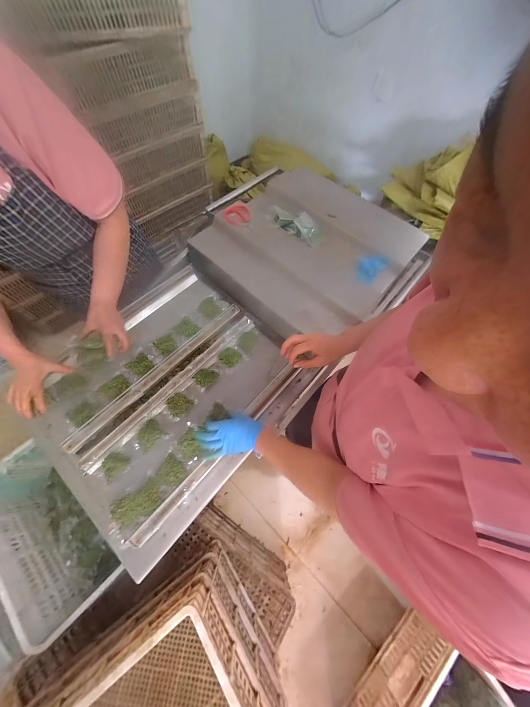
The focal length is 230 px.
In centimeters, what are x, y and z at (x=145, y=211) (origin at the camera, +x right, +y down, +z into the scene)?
(-78.0, -92.2, 149.8)

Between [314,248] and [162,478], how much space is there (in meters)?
0.869

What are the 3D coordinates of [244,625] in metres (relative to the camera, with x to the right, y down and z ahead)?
(-0.065, 0.869, 0.737)

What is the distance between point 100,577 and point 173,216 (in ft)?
6.606

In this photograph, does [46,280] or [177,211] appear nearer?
[46,280]

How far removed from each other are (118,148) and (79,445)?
4.879ft

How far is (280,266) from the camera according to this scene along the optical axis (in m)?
0.782

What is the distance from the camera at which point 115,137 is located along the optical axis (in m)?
1.171

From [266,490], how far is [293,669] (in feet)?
2.386

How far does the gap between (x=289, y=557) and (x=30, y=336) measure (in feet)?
6.868

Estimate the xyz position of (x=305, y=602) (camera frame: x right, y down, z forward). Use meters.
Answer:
(0.204, 1.242, 1.147)

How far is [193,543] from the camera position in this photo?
0.934 m

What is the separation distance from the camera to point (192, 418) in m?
0.633

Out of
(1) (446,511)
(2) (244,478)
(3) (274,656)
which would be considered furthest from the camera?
(2) (244,478)

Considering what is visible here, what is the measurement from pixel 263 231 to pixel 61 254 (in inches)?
22.66

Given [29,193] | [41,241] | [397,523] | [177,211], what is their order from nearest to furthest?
[397,523] → [29,193] → [41,241] → [177,211]

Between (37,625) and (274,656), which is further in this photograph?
(274,656)

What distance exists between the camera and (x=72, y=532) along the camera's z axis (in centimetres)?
86.0

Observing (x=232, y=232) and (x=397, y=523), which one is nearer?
(x=397, y=523)

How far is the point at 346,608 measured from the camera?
1181 millimetres

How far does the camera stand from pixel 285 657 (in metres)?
1.061

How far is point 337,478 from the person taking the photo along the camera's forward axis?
41.3 centimetres

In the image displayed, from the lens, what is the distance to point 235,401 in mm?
689
